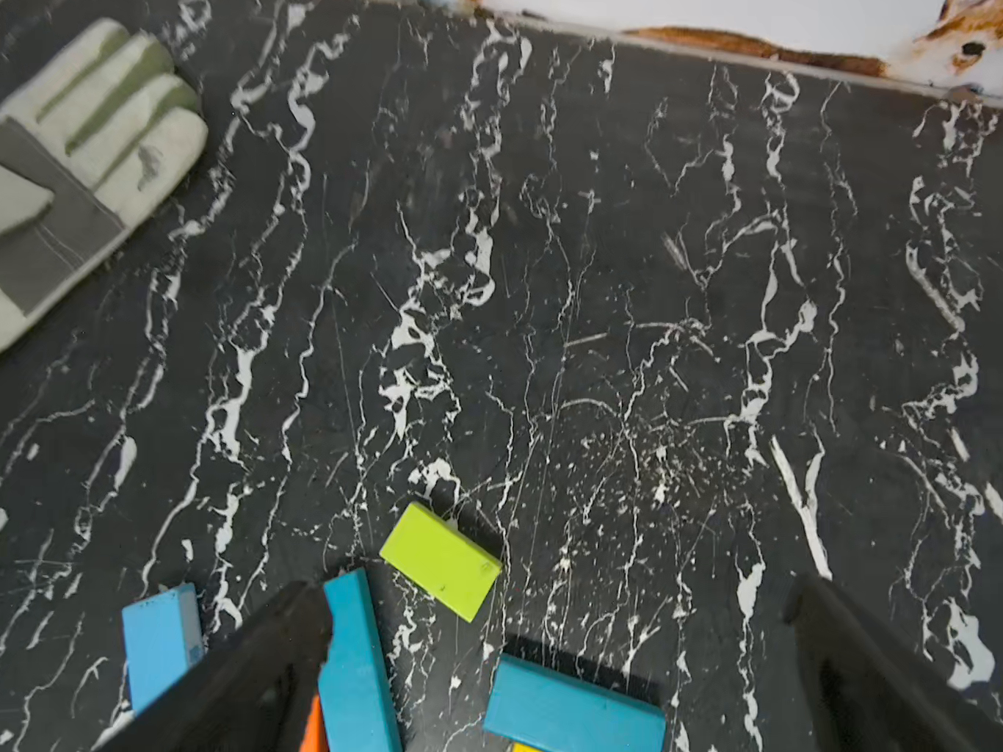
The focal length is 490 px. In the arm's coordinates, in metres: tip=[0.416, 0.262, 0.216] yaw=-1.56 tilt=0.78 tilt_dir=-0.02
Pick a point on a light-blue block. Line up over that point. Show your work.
Light-blue block: pixel (551, 711)
Spot straight below the gripper: (554, 533)
Error right in the picture ≈ 0.000 m
Error up in the picture ≈ -0.078 m
Picture right, in the arm's axes = (cos(yaw), sin(yaw)) = (cos(-1.56), sin(-1.56)) = (0.011, -1.000)
Picture up, in the arm's axes = (-sin(yaw), cos(yaw)) = (1.000, 0.011)
Move = error right · picture right + error up · picture up = 0.000 · (0.011, -1.000) + (-0.078) · (1.000, 0.011) = (-0.078, -0.001) m
New position = tip + move = (0.416, 0.262) + (-0.078, -0.001) = (0.338, 0.261) m
Length of the move = √((-0.078)² + (-0.001)²) = 0.078 m
Lined up before moving (within 0.02 m)? 0.078 ≥ 0.02, so no
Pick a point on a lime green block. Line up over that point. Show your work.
Lime green block: pixel (443, 562)
Spot straight below the gripper: (554, 533)
Error right in the picture ≈ -0.059 m
Error up in the picture ≈ -0.013 m
Picture right, in the arm's axes = (cos(yaw), sin(yaw)) = (cos(-1.56), sin(-1.56)) = (0.011, -1.000)
Picture up, in the arm's axes = (-sin(yaw), cos(yaw)) = (1.000, 0.011)
Move = error right · picture right + error up · picture up = -0.059 · (0.011, -1.000) + (-0.013) · (1.000, 0.011) = (-0.014, 0.059) m
New position = tip + move = (0.416, 0.262) + (-0.014, 0.059) = (0.402, 0.321) m
Length of the move = √((-0.014)² + 0.059²) = 0.061 m
Lined up before moving (within 0.02 m)? 0.061 ≥ 0.02, so no
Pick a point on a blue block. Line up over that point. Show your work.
Blue block: pixel (159, 620)
Spot straight below the gripper: (554, 533)
Error right in the picture ≈ -0.202 m
Error up in the picture ≈ -0.040 m
Picture right, in the arm's axes = (cos(yaw), sin(yaw)) = (cos(-1.56), sin(-1.56)) = (0.011, -1.000)
Picture up, in the arm's axes = (-sin(yaw), cos(yaw)) = (1.000, 0.011)
Move = error right · picture right + error up · picture up = -0.202 · (0.011, -1.000) + (-0.040) · (1.000, 0.011) = (-0.042, 0.202) m
New position = tip + move = (0.416, 0.262) + (-0.042, 0.202) = (0.374, 0.464) m
Length of the move = √((-0.042)² + 0.202²) = 0.206 m
Lined up before moving (within 0.02 m)? 0.206 ≥ 0.02, so no
